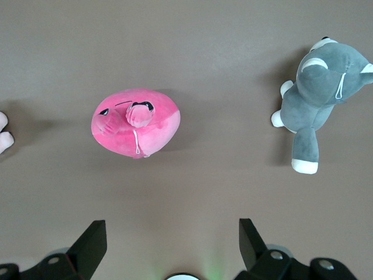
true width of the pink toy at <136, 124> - 16.1 cm.
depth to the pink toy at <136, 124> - 37.8 cm.
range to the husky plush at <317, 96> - 42.1 cm.
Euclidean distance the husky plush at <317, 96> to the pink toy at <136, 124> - 33.8 cm.
